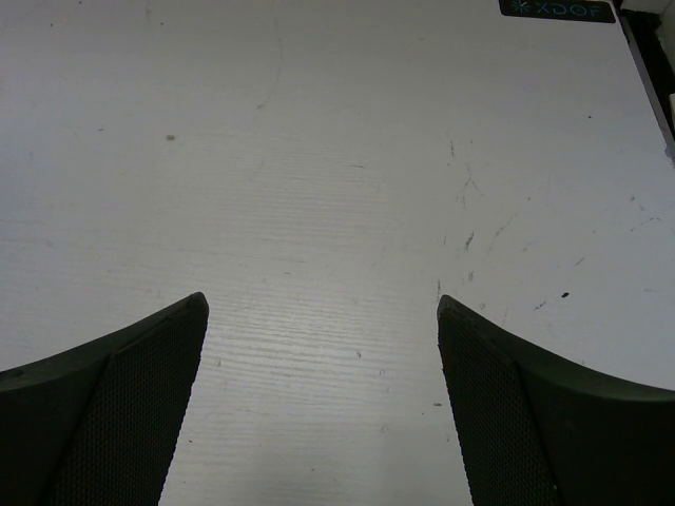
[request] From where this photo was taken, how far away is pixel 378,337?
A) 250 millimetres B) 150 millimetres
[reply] A) 250 millimetres
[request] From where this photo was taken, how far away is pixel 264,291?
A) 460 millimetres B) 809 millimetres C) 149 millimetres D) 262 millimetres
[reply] D) 262 millimetres
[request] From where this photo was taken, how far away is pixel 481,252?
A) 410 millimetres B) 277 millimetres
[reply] B) 277 millimetres
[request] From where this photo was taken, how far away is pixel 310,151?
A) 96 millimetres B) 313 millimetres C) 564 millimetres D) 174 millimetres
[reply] B) 313 millimetres
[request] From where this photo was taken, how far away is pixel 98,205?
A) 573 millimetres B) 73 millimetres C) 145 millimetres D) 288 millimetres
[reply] D) 288 millimetres
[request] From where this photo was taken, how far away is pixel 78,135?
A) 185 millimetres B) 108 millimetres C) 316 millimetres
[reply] C) 316 millimetres
